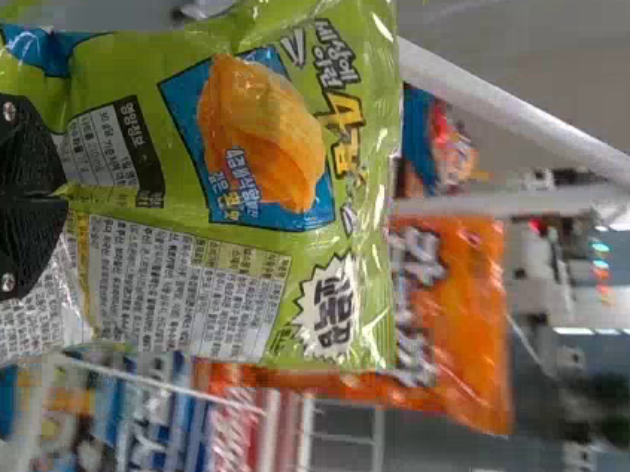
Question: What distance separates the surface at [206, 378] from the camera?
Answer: 45.1 centimeters

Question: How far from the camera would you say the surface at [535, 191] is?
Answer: 48.9 centimeters

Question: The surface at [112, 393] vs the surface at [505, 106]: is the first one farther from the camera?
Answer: Yes

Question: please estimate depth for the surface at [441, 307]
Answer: 44.4 centimeters

